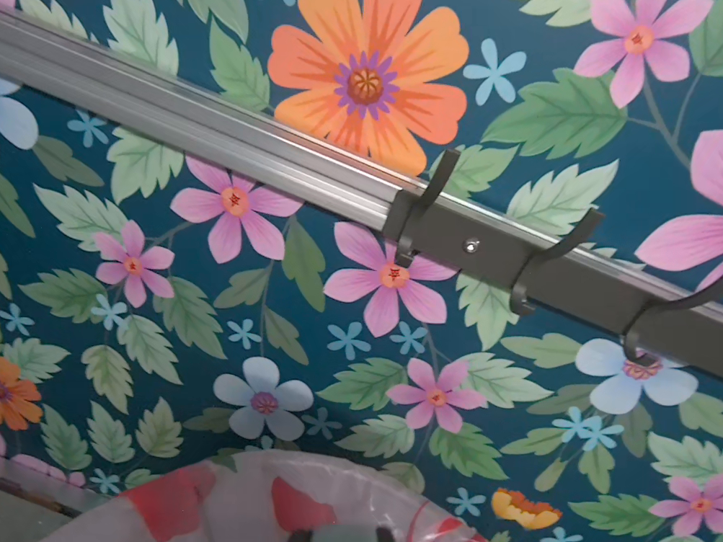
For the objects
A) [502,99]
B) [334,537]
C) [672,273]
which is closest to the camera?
[334,537]

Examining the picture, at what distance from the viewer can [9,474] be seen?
0.47 m

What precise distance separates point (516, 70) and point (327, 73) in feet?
0.36

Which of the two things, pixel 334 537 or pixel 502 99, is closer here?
pixel 334 537

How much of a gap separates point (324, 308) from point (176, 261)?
0.12 meters

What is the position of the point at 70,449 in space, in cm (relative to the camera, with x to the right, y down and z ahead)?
(-29.3, 16.7, 47.1)

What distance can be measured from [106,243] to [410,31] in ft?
0.87

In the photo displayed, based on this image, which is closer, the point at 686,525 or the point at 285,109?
the point at 285,109

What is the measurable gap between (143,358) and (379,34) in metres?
0.31

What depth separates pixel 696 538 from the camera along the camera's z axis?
1.398 feet

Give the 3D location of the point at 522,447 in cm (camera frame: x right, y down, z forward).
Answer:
(13.4, 14.0, 40.9)

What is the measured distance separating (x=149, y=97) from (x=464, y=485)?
0.38 metres

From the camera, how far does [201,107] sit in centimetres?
27.9

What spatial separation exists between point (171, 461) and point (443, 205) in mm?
361

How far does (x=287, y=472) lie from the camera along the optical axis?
256 millimetres

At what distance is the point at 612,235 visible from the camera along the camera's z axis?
1.038 ft

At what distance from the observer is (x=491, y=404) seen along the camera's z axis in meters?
0.39

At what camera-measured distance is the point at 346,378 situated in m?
0.40

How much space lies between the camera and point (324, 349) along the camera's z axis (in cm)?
39.0

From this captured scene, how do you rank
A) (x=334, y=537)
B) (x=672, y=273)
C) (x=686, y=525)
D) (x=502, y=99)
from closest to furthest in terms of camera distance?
(x=334, y=537) → (x=502, y=99) → (x=672, y=273) → (x=686, y=525)

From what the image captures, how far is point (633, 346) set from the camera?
296 mm

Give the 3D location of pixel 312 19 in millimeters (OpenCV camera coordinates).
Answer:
(-29, -135, 280)
